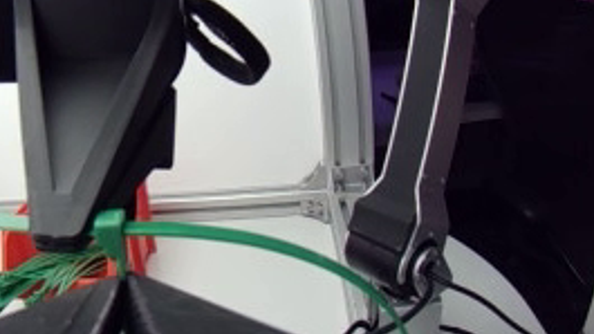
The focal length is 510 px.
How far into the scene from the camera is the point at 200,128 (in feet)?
2.632

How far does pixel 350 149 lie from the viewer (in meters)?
0.788

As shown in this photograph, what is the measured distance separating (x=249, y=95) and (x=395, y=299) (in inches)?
17.77

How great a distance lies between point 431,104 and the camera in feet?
1.338

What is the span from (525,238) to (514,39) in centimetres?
89.8

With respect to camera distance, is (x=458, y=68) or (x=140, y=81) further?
(x=458, y=68)

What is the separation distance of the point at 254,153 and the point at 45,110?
0.712 meters

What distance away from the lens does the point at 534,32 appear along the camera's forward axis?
1.712m

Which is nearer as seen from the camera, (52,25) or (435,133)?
(52,25)

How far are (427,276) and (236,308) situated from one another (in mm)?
256

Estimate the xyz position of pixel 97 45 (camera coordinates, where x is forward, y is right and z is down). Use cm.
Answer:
(12.9, -5.4, -3.4)

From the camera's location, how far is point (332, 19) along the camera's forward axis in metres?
0.721

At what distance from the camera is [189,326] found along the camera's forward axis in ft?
0.223

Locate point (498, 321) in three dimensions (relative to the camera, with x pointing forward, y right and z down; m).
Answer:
(0.520, 0.235, 0.165)

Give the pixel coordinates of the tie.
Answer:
(267, 245)

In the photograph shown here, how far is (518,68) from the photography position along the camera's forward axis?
160.5cm

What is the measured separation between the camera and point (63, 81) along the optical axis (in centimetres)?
11.9
